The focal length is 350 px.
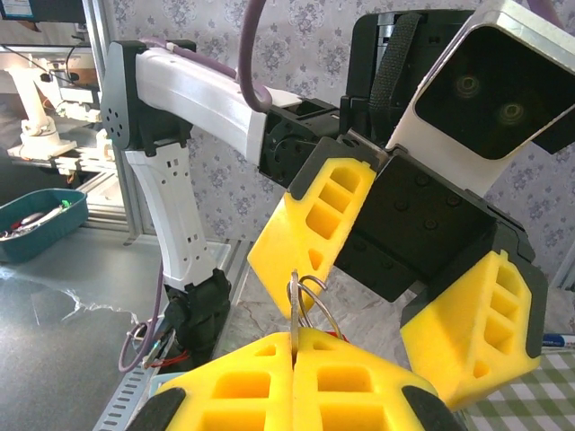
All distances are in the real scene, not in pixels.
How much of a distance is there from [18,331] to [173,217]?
389 millimetres

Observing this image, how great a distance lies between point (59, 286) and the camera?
0.686 m

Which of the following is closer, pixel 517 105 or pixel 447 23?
pixel 517 105

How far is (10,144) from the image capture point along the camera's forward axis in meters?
1.223

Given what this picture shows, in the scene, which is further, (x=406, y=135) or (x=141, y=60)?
(x=141, y=60)

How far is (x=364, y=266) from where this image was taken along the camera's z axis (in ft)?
0.596

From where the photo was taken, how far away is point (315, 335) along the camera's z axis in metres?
0.084

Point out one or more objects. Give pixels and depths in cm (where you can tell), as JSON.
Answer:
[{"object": "teal bin", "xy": [36, 224], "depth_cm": 76.6}, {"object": "wire keyring", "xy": [316, 296]}, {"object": "flat silver key", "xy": [293, 301], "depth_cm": 8.8}]

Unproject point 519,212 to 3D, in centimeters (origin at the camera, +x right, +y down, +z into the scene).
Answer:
(50.0, -0.8, 75.2)

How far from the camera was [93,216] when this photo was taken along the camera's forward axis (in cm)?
91.9

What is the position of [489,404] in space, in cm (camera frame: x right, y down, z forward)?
(29.2, 27.5, 50.5)

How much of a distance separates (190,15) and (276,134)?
1.662 feet

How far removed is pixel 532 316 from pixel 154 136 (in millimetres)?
394

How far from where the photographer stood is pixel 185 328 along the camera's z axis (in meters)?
0.521

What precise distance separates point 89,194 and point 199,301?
2.382 feet

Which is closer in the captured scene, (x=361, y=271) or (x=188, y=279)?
(x=361, y=271)

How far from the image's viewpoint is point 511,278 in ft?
0.434

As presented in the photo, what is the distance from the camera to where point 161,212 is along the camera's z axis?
1.467 ft
